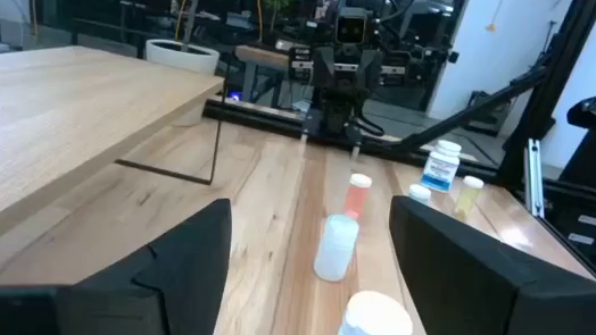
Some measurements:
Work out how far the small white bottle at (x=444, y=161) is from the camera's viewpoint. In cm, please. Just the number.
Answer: 62.8
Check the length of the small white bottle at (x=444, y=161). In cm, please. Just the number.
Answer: 8.9
